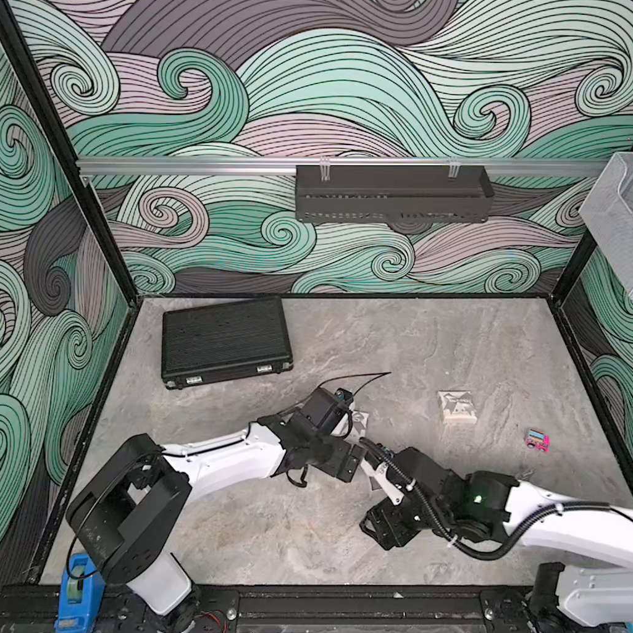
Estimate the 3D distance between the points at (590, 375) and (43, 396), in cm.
125.3
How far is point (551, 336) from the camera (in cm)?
116.5
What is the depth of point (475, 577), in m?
0.792
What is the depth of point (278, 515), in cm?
86.1
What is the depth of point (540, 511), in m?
0.521
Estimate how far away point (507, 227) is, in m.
1.120
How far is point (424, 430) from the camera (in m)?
0.979
